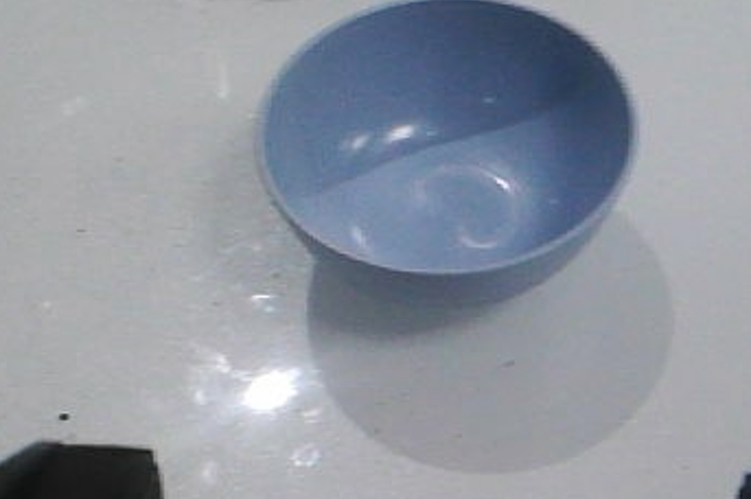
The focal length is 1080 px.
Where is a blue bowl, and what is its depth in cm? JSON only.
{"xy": [449, 136], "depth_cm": 43.8}
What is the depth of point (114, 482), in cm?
10.2
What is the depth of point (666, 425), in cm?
37.1
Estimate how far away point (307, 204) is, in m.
0.407
